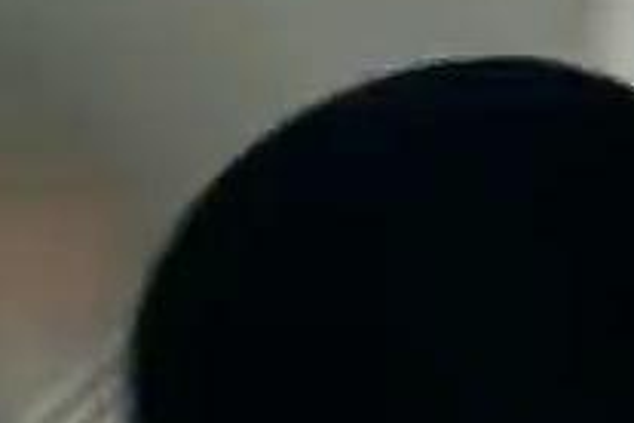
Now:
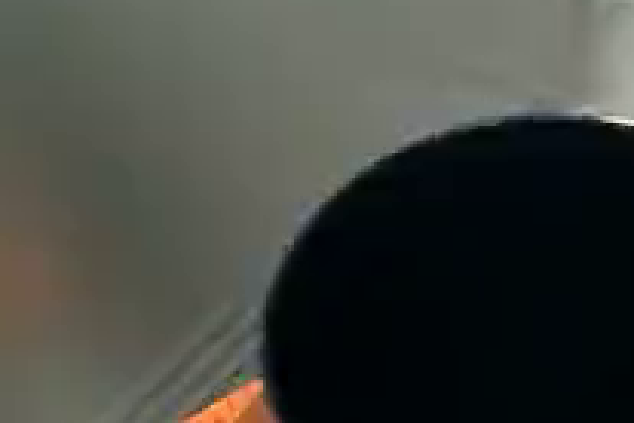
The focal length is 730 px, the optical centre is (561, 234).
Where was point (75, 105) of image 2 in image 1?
[26, 43]
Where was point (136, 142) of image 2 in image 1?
[97, 87]
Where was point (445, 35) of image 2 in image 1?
out of view
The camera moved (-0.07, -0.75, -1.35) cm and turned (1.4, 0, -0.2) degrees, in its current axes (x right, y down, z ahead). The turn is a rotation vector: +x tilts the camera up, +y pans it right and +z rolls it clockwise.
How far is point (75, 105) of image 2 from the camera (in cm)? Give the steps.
Same point in image 1: (26, 43)
Lens distortion: small
Corrected for the turn = (26, 43) rotated by (-1.4, 0, 0.2) degrees = (30, 60)
Disparity in x = 30 - 75 = -45 px
Pixels from centre = 30 - 561 = -531 px
Depth = (focal length * move right - pixels from centre * move ahead) / disparity = (730 * (-0.07) - (-531) * (-1.35)) / (-45) = (-51.1 - 716.85) / (-45) = -767.95 / (-45) = 17.1 cm
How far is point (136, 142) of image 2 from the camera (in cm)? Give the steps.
Same point in image 1: (97, 87)
Lens distortion: small
Corrected for the turn = (97, 87) rotated by (-1.4, 0, 0.2) degrees = (100, 104)
Disparity in y = 104 - 142 = -38 px
Pixels from centre = 104 - 234 = -130 px
Depth = (focal length * move down - pixels from centre * move ahead) / disparity = (730 * (-0.75) - (-130) * (-1.35)) / (-38) = (-547.5 - 175.5) / (-38) = -723 / (-38) = 19.0 cm
